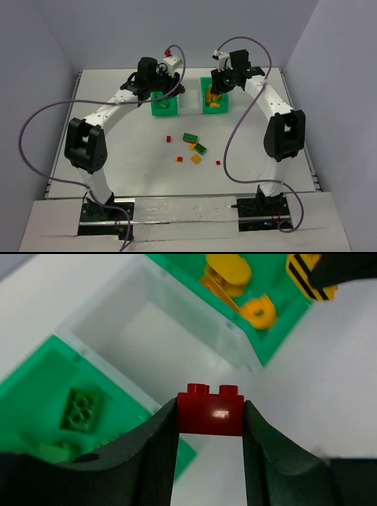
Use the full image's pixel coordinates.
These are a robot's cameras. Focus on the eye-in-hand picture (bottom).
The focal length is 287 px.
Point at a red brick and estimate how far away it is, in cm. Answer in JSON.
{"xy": [210, 411], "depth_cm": 13.7}
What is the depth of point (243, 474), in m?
0.331
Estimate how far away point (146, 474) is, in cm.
8.0
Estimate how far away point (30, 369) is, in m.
0.257
